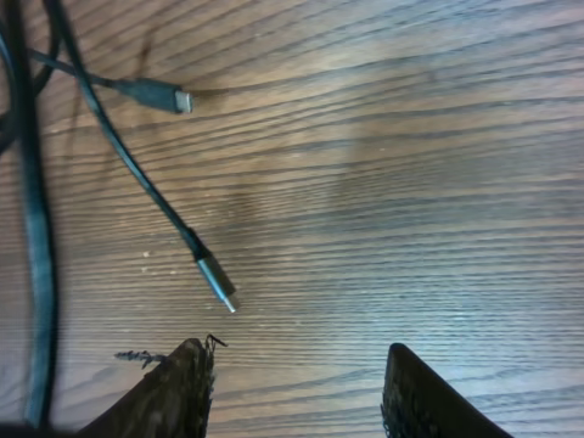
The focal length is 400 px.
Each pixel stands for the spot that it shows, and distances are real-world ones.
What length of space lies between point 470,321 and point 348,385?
0.255 ft

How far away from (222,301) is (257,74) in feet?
0.416

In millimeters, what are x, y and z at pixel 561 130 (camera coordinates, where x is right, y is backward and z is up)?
(108, -153, 35)

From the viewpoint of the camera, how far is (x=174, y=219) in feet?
0.734

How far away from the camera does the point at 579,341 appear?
0.176 m

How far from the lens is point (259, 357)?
9.28 inches

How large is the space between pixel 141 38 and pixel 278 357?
18.6 cm

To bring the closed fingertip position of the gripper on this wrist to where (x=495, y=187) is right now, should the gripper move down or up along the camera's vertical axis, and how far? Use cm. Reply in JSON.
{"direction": "up", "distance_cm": 4.8}

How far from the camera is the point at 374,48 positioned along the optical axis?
16.5 centimetres

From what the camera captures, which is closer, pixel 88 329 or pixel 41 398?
pixel 88 329

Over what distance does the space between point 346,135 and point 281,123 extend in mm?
31

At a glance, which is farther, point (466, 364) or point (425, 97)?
point (466, 364)

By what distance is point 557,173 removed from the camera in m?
0.158

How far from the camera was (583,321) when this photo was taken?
17.3 cm

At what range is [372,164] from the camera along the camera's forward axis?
18.0 cm

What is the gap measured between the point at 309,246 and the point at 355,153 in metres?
0.053

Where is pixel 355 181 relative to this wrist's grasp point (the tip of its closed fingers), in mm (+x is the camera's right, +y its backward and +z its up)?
(28, -90, 52)

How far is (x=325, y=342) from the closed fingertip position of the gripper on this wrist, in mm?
129

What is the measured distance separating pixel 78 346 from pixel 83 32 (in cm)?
20.7

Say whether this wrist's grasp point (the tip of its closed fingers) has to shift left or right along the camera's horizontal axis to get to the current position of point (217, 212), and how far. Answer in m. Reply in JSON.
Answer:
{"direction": "left", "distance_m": 0.043}

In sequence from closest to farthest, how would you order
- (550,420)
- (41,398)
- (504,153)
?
(504,153)
(550,420)
(41,398)

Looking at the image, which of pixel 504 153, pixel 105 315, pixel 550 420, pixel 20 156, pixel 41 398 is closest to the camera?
pixel 504 153

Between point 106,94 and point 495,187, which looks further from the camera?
point 106,94

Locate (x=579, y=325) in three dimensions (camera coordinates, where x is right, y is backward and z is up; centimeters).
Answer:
(13.0, -17.4, -4.8)

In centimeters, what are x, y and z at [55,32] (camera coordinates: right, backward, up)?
(-12.5, -21.0, 9.9)

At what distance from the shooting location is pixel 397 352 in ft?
0.280

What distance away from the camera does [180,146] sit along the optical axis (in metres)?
0.208
